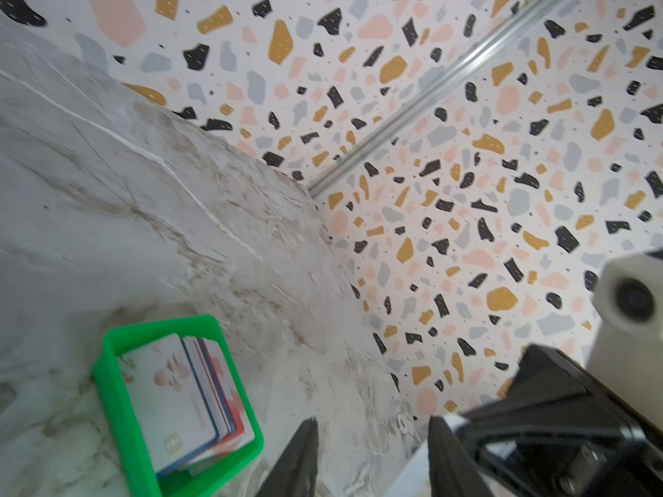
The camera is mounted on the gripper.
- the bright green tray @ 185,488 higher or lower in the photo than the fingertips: lower
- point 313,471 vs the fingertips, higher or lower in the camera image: lower
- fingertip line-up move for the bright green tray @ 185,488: left by 0.14 m, then down by 0.15 m
